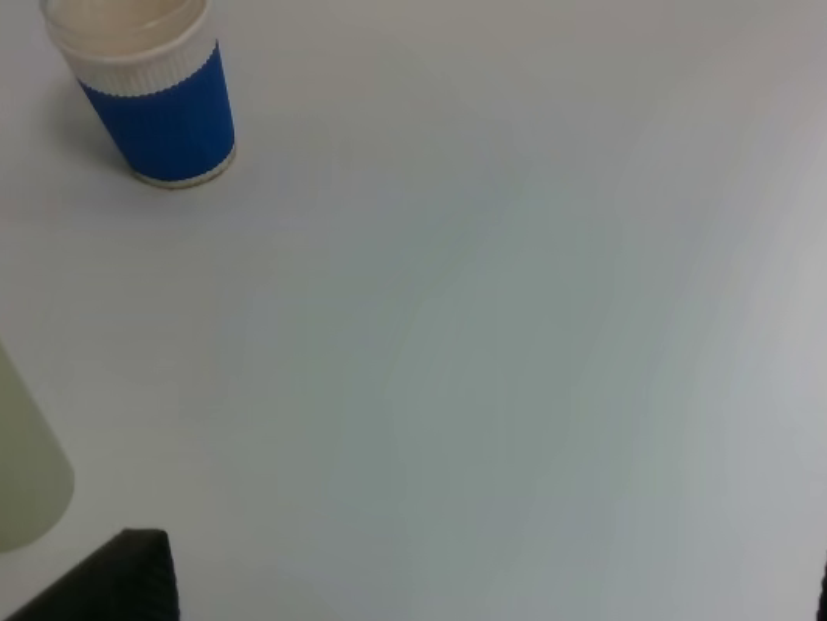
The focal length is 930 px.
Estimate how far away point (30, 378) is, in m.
0.422
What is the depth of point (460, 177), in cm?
49.0
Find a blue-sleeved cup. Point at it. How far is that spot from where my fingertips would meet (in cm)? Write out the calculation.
Where the fingertips would meet: at (509, 618), depth ≈ 12.0 cm
Blue-sleeved cup: at (143, 58), depth ≈ 41.1 cm
Ahead = object depth − fingertip depth = 41.1 − 12.0 = 29.1 cm
Right of the fingertips ≈ -14.8 cm
Down from the fingertips ≈ -17.0 cm
Total distance = √(ahead² + right² + down²) = √(29.1² + (-14.8)² + (-17.0)²) = 36.8 cm
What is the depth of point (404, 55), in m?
0.553
